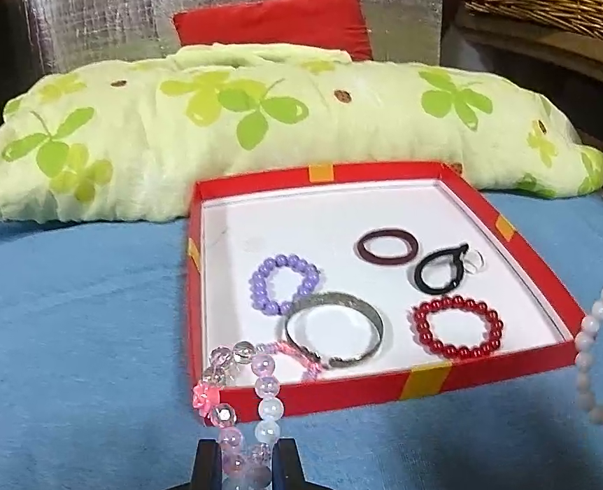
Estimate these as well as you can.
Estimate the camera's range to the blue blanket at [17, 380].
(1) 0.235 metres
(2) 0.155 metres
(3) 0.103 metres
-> 1
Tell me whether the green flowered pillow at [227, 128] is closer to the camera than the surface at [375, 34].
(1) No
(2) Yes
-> 2
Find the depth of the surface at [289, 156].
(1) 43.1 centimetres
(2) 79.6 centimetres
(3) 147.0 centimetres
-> 1
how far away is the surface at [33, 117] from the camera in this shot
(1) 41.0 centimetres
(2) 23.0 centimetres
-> 1
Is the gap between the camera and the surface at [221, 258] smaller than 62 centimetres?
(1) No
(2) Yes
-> 2
